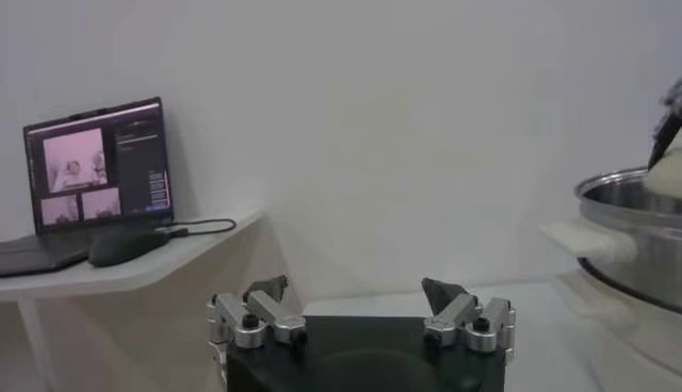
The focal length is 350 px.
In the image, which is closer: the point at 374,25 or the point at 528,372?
the point at 528,372

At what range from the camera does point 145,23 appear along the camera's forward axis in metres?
0.732

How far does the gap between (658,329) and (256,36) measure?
0.725 meters

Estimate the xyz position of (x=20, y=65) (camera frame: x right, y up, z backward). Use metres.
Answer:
(-0.737, 0.313, -0.803)

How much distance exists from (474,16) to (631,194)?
0.391 metres

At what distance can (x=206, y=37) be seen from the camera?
0.709 meters

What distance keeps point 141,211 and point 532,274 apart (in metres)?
0.779

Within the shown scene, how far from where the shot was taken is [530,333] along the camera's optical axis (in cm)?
49.1

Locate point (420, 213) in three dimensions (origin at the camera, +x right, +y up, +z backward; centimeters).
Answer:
(15.0, -2.2, -66.5)

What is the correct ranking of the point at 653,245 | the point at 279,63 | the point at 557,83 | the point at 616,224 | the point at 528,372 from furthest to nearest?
1. the point at 279,63
2. the point at 557,83
3. the point at 528,372
4. the point at 616,224
5. the point at 653,245

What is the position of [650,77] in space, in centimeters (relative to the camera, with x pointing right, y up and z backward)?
(50.7, 20.4, -57.1)

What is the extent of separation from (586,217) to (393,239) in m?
0.370

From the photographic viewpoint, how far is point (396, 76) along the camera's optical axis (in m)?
0.646

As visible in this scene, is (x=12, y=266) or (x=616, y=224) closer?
(x=616, y=224)

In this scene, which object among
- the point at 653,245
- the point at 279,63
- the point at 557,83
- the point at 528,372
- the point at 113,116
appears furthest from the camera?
the point at 113,116

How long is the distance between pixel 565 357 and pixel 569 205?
288 mm

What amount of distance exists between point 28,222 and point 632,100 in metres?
1.291

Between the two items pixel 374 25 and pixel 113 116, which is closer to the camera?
pixel 374 25

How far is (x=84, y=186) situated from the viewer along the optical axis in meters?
0.765

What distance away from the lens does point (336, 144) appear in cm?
68.2

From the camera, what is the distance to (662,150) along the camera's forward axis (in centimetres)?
36.7

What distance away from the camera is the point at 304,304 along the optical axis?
731mm

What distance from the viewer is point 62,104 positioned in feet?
2.607
